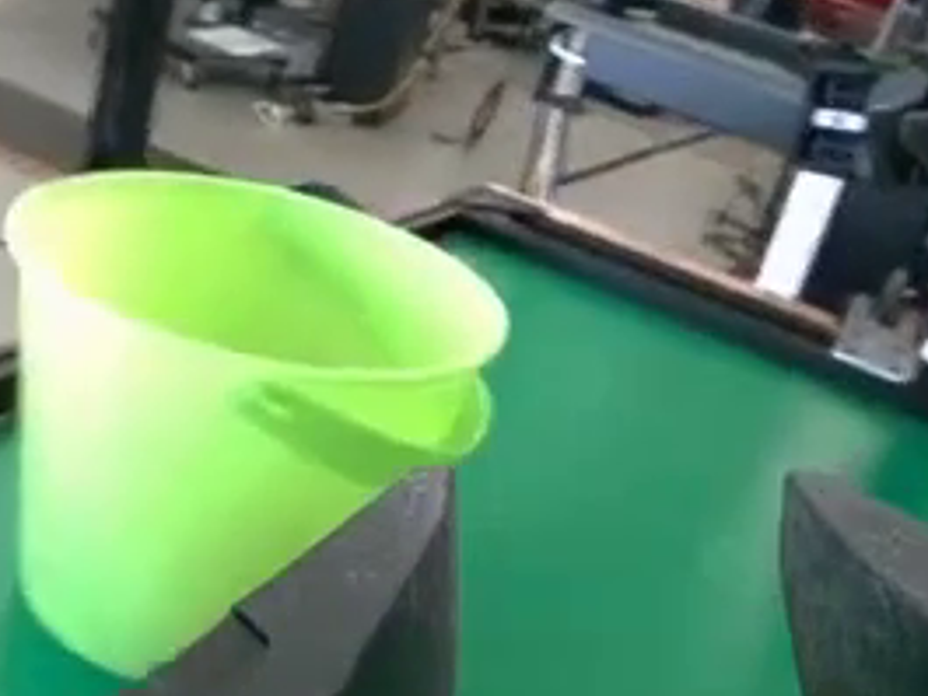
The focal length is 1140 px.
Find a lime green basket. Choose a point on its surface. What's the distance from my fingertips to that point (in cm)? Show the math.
Where the fingertips would meet: pixel (627, 521), depth ≈ 11.0 cm
Lime green basket: pixel (180, 271), depth ≈ 39.5 cm
Ahead = object depth − fingertip depth = 39.5 − 11.0 = 28.5 cm
Right of the fingertips ≈ -12.9 cm
Down from the fingertips ≈ -3.7 cm
Straight-line distance = √(ahead² + right² + down²) = √(28.5² + (-12.9)² + (-3.7)²) = 31.5 cm
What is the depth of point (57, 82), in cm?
401.8
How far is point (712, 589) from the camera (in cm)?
45.2
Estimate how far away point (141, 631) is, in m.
0.32
